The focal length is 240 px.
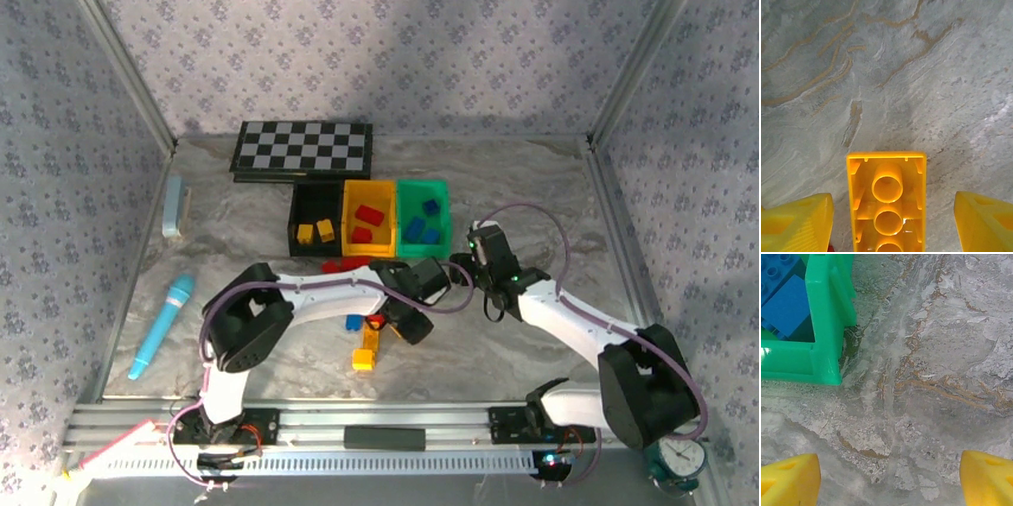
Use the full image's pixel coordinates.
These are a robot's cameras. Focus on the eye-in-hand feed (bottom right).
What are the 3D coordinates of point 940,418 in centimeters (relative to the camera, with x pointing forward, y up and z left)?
(16.9, -2.7, -3.7)

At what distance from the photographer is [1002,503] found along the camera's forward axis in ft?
0.207

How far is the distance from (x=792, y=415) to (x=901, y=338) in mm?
100

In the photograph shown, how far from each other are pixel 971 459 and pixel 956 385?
0.315ft

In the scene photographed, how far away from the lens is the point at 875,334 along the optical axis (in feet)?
0.621

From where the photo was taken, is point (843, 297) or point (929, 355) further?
point (929, 355)

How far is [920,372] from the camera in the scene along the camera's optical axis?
178 mm

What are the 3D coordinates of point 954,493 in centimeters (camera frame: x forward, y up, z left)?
(15.7, -7.3, -4.3)

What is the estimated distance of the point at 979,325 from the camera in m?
0.182

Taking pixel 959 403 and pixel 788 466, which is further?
pixel 959 403

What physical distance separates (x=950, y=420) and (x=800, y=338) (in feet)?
0.389

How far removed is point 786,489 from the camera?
0.219 ft

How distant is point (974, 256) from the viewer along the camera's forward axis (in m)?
0.197

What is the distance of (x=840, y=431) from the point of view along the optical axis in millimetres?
174

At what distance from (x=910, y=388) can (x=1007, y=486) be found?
11.4 cm

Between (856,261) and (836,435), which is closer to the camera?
(836,435)

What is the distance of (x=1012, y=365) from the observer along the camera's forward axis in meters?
0.172
